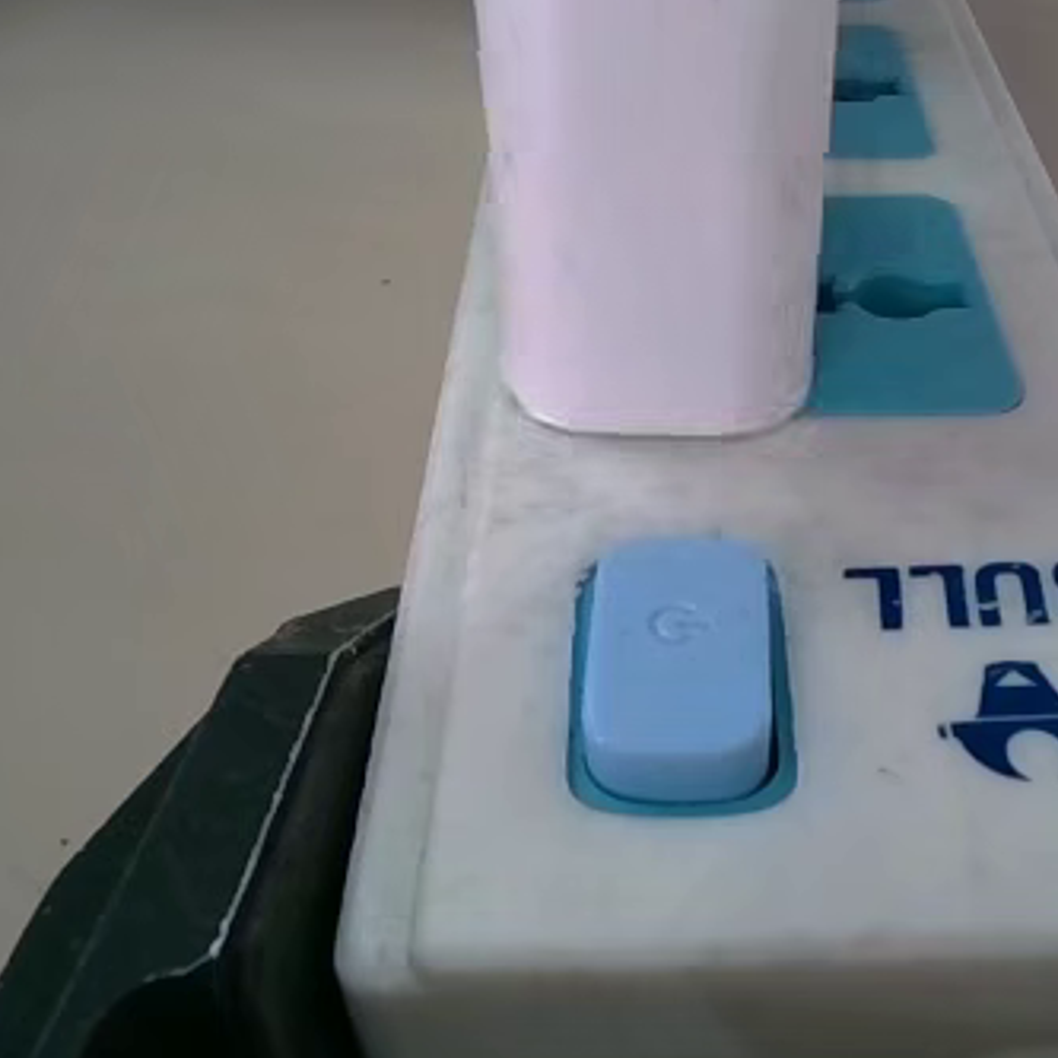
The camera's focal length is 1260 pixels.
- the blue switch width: 1 centimetre.
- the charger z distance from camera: 7 centimetres.
